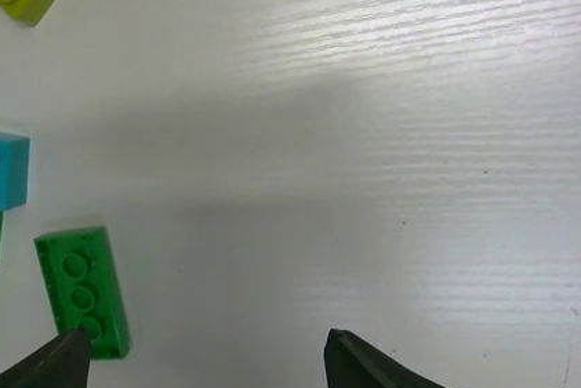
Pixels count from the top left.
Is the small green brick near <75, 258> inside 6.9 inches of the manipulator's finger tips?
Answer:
Yes
